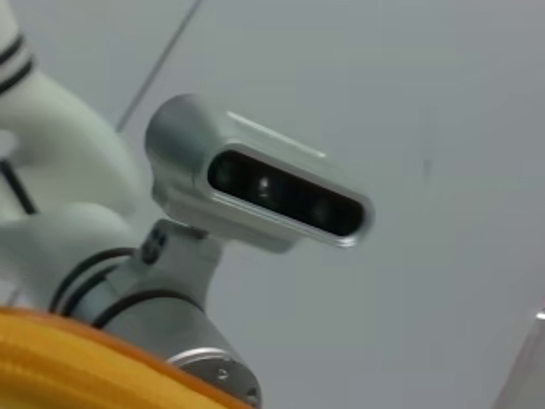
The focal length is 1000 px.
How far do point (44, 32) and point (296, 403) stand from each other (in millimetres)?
362

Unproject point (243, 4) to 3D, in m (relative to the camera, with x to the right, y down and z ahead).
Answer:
(-0.024, -0.163, 0.808)

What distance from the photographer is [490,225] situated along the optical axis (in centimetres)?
89.4

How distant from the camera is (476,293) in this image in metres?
0.89

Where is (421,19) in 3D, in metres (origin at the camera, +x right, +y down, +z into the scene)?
(0.128, -0.160, 0.862)

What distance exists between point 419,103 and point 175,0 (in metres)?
0.23

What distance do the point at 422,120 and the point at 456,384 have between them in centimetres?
23.1

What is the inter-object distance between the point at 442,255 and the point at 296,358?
6.18 inches

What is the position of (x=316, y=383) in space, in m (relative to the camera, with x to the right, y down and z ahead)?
(0.036, 0.147, 0.848)

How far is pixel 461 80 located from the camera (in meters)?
0.88

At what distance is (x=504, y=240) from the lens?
0.90 metres

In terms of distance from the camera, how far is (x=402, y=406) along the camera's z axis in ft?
2.87

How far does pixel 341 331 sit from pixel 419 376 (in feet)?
0.27

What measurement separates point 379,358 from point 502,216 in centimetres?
16.7

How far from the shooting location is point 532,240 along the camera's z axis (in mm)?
908

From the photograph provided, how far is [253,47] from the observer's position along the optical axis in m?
0.81

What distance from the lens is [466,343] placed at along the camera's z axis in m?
0.89

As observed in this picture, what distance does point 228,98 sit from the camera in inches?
31.84
